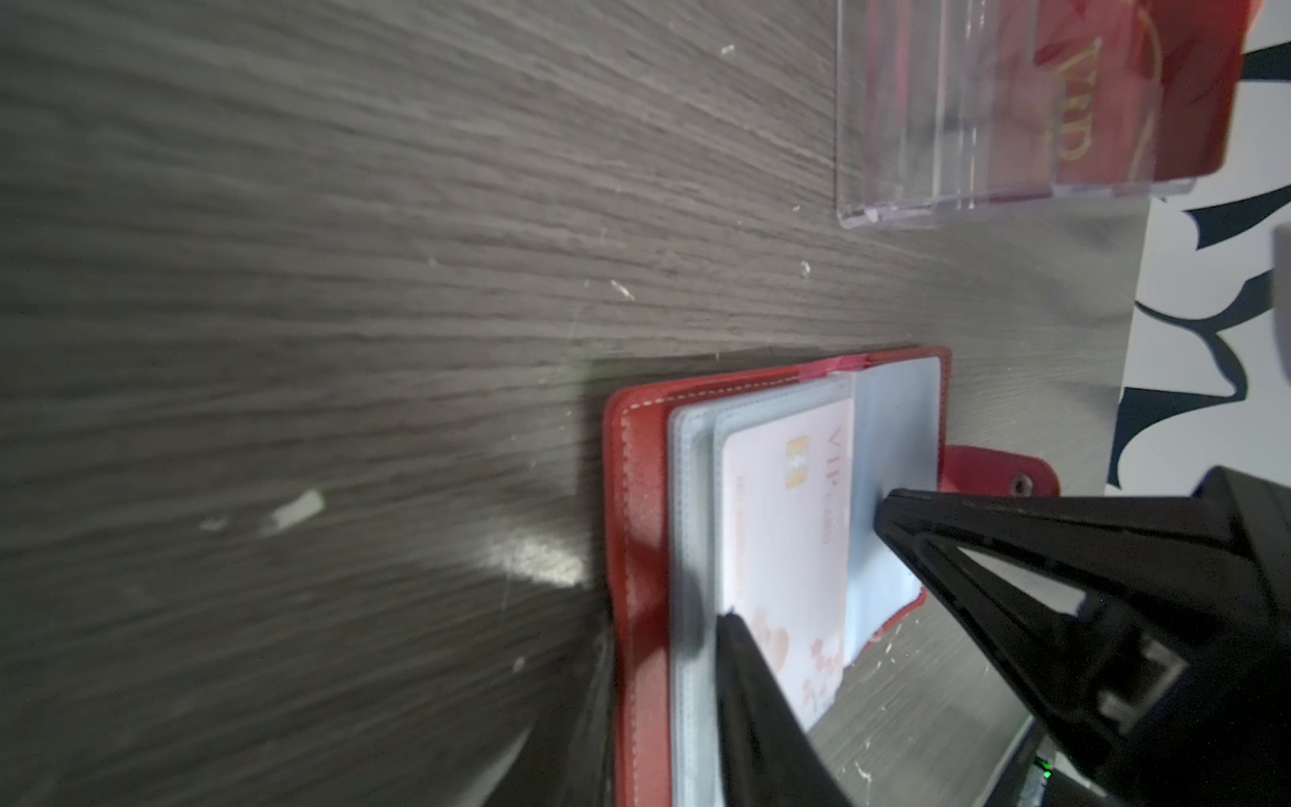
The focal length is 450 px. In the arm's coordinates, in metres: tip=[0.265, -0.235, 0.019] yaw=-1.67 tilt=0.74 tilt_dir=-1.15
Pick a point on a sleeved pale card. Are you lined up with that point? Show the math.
Sleeved pale card: pixel (789, 545)
Spot straight below the gripper: (651, 649)
Gap right in the picture: about 0.042 m
Gap up in the picture: about 0.010 m
Picture right, in the arm's axes = (cos(yaw), sin(yaw)) = (cos(-1.67), sin(-1.67)) = (-0.099, -0.995)
Picture up, in the arm's axes = (-sin(yaw), cos(yaw)) = (0.995, -0.099)
Move = gap right * picture right + gap up * picture up = 0.042 * (-0.099, -0.995) + 0.010 * (0.995, -0.099) = (0.006, -0.043) m
Goal = tip + move = (0.265, -0.235) + (0.006, -0.043) = (0.271, -0.278) m
Length of the move = sqrt(0.006^2 + (-0.043)^2) = 0.043 m
Lined up (within 0.02 m)? 0.043 >= 0.02, so no
